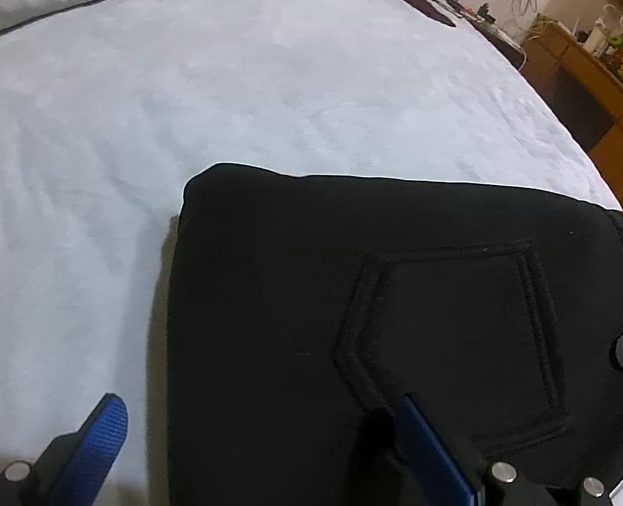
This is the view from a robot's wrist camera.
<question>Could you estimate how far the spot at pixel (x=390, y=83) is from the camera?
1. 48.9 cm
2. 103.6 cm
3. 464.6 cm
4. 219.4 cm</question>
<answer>1</answer>
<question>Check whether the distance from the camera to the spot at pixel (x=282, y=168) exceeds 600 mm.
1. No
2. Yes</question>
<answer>1</answer>
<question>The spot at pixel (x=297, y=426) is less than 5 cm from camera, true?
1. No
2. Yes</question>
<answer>1</answer>
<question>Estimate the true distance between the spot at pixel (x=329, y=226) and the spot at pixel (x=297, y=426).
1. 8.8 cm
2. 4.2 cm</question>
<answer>1</answer>
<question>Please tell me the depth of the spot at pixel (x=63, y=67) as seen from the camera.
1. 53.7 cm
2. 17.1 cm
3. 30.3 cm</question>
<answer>3</answer>
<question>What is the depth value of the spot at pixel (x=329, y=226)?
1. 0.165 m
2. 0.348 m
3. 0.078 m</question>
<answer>1</answer>
